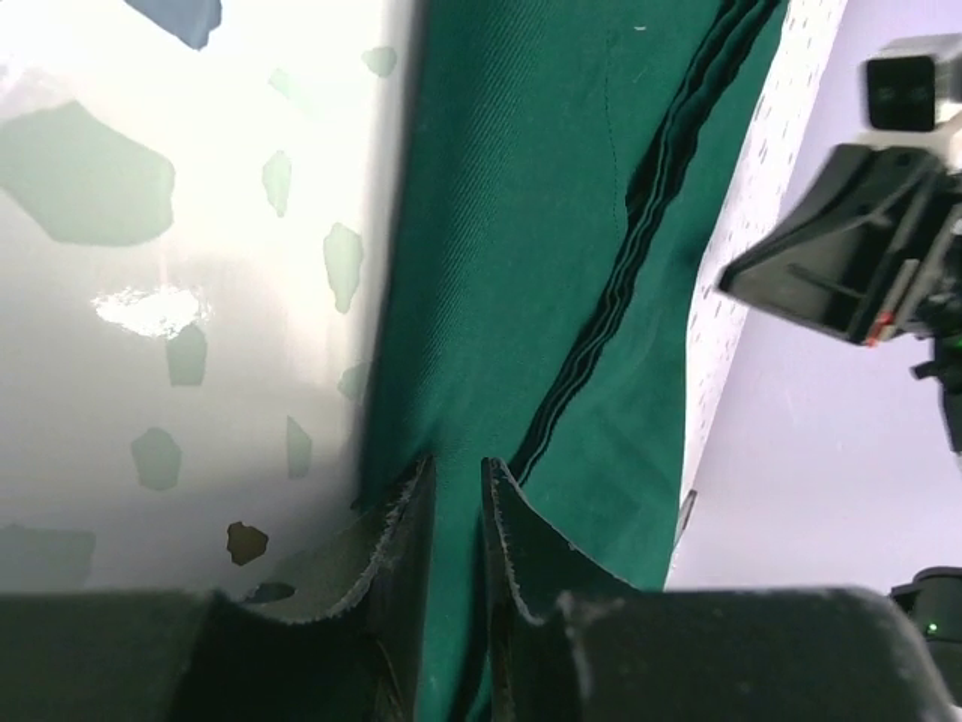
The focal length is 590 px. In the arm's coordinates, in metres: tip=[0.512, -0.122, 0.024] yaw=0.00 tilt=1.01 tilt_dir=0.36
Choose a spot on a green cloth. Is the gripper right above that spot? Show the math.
Green cloth: at (526, 292)
Going straight down, the gripper lands at: (446, 457)
Error right in the picture ≈ 0.035 m
Error up in the picture ≈ 0.033 m
Picture right, in the arm's axes = (cos(yaw), sin(yaw)) = (cos(0.00), sin(0.00)) = (1.000, 0.000)
Picture up, in the arm's axes = (-sin(yaw), cos(yaw)) = (0.000, 1.000)
Move = error right * picture right + error up * picture up = 0.035 * (1.000, 0.000) + 0.033 * (0.000, 1.000) = (0.035, 0.033) m
New position = tip + move = (0.512, -0.122) + (0.035, 0.033) = (0.547, -0.089) m
Length of the move = sqrt(0.035^2 + 0.033^2) = 0.048 m
Lined up (within 0.02 m)? 0.048 >= 0.02, so no
